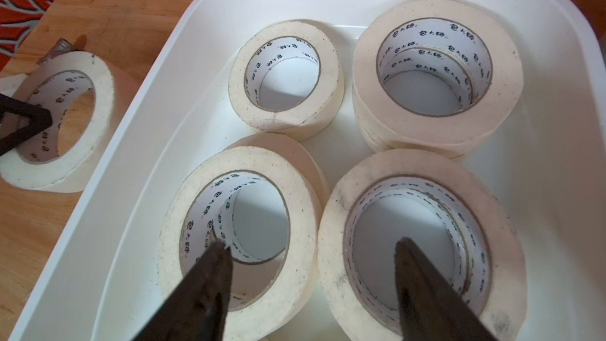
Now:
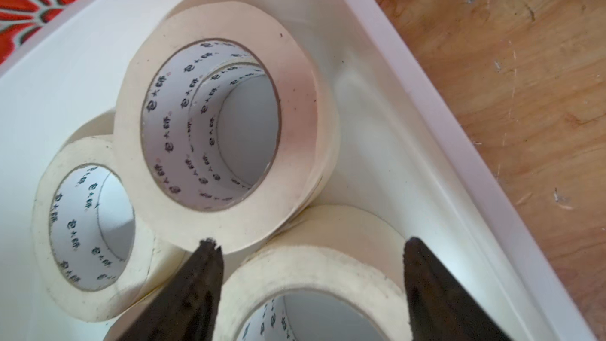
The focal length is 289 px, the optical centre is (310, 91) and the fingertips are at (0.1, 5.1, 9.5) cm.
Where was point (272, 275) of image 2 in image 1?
[426, 166]
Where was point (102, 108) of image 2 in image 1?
[325, 19]
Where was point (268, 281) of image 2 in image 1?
[421, 167]
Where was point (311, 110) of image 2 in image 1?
[510, 102]
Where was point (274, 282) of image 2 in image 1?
[425, 170]
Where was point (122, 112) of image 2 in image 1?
[376, 24]
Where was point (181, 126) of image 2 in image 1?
[386, 61]
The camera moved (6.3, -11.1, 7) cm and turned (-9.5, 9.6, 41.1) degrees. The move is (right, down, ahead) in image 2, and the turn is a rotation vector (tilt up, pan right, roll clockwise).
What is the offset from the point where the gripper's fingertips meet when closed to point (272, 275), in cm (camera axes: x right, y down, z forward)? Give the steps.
In image 1: (426, 166)
Lens distortion: small
Corrected for the turn = (426, 166) rotated by (9.5, -9.6, -41.1) degrees = (379, 46)
Disparity in y = 46 - 275 = -229 px
Pixels from centre = 46 - 91 = -45 px
Depth = (focal length * move down - pixels from centre * move ahead) / disparity = (289 * (-11.1) - (-45) * 7) / (-229) = (-3207.9 - (-315)) / (-229) = -2892.9 / (-229) = 12.6 cm
Right of the camera: about -1.7 cm
Down from the camera: about 7.5 cm
Offset = (right, down, depth) - fingertips = (-1.7, 7.5, 12.6) - (0.1, 5.1, 9.5) = (-1.8, 2.4, 3.1) cm
Between the fingers? no
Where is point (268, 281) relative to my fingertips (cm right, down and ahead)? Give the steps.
In image 1: (421, 167)
Lens distortion: small
Corrected for the turn = (421, 167) rotated by (9.5, -9.6, -41.1) degrees = (376, 49)
Disparity in y = 49 - 281 = -232 px
Pixels from centre = 49 - 91 = -42 px
Depth = (focal length * move down - pixels from centre * move ahead) / disparity = (289 * (-11.1) - (-42) * 7) / (-232) = (-3207.9 - (-294)) / (-232) = -2913.9 / (-232) = 12.6 cm
Right of the camera: about -1.8 cm
Down from the camera: about 7.7 cm
Offset = (right, down, depth) - fingertips = (-1.8, 7.7, 12.6) - (0.1, 5.1, 9.5) = (-1.9, 2.6, 3.1) cm
Between the fingers? no
